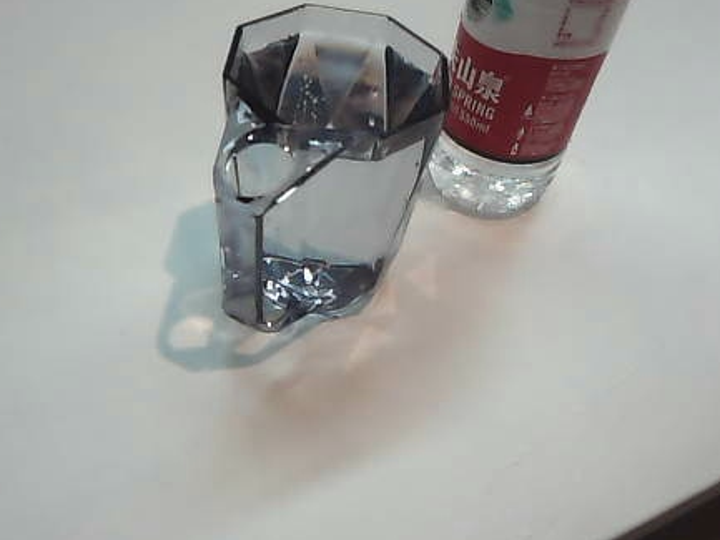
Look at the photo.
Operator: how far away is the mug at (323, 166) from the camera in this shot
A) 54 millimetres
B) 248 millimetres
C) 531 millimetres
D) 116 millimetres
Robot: B)
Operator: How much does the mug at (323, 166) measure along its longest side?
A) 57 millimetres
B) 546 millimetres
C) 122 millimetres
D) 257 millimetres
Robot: C)
